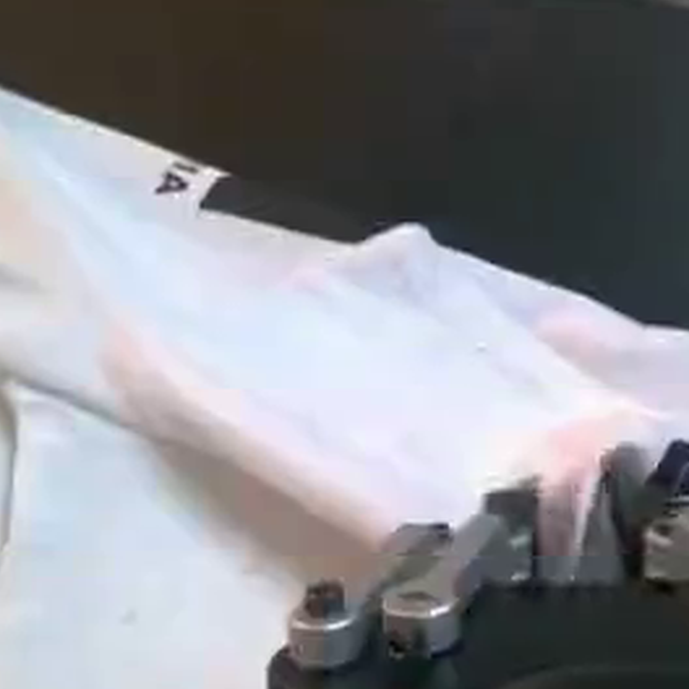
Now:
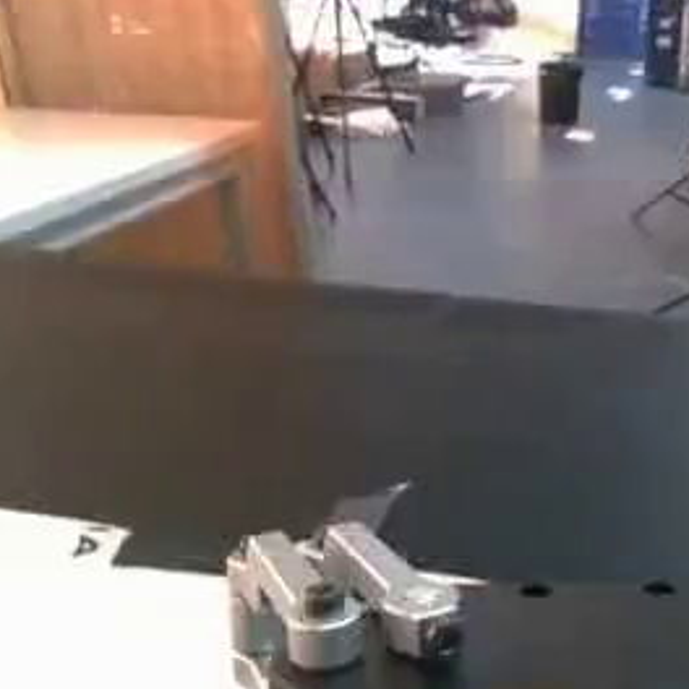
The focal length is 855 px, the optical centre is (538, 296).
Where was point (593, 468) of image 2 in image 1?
[612, 158]
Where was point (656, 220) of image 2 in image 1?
out of view
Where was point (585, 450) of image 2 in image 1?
[608, 138]
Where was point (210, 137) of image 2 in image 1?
out of view
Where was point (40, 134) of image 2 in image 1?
out of view
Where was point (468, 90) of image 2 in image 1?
out of view
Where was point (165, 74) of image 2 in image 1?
out of view
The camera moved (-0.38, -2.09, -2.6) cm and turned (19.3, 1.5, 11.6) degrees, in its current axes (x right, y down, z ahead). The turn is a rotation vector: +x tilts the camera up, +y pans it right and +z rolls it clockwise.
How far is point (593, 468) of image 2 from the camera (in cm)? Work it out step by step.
In image 1: (612, 158)
Lens distortion: small
Without the rotation = (612, 158) rotated by (-19.3, -1.5, -11.6) degrees = (590, 437)
Disparity in y = 437 − 468 = -31 px
Pixels from centre = 437 − 296 = 141 px
Depth = (focal length × move down − pixels from centre × move ahead) ÷ disparity = (855 × (-2.09) − 141 × (-2.6)) ÷ (-31) = (-1786.95 − (-366.6)) ÷ (-31) = -1420.35 ÷ (-31) = 45.8 cm
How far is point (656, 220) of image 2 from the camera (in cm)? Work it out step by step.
In image 1: out of view, so can't triangulate
Depth by eye ≈ 363.5 cm
